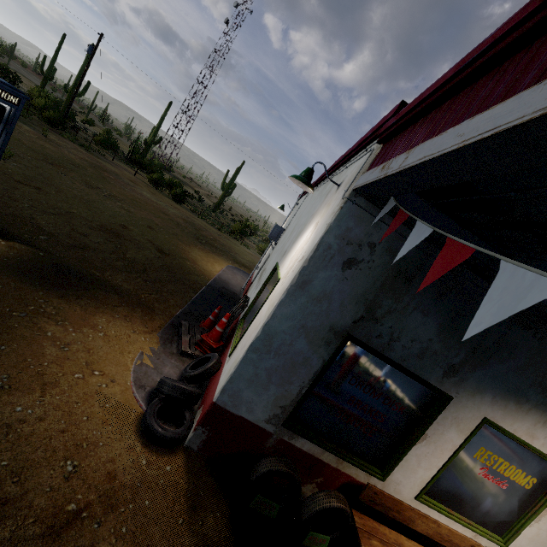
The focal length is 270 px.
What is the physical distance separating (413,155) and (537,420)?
4.33 meters

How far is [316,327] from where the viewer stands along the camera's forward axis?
11.5 ft

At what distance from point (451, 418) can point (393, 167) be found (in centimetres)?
357

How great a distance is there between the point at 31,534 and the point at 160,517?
113cm

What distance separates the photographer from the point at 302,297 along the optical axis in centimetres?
341

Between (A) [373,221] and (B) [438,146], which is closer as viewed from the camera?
(B) [438,146]

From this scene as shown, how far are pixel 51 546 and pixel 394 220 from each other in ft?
13.2

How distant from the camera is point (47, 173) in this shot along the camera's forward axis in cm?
1105

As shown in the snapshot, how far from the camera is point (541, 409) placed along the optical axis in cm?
374

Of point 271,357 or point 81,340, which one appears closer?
point 271,357

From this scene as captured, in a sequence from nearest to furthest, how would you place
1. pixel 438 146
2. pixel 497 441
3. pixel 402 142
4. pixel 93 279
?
pixel 438 146, pixel 402 142, pixel 497 441, pixel 93 279

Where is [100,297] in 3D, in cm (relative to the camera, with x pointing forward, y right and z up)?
(557, -352, -50)

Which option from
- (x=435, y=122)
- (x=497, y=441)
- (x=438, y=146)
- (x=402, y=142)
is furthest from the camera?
(x=497, y=441)

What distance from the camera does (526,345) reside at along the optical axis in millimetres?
3562

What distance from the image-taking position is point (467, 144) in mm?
1308

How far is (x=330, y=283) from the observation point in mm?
3385

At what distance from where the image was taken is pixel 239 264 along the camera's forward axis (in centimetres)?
1661

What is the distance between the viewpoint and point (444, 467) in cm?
387

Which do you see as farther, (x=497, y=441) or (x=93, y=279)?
(x=93, y=279)

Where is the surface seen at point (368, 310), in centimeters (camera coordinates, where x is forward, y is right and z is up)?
(346, 120, -47)

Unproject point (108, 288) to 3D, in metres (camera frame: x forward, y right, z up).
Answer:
(6.05, -3.66, -0.33)

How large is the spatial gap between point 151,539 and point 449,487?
4064 millimetres

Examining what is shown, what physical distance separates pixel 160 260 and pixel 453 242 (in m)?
9.49
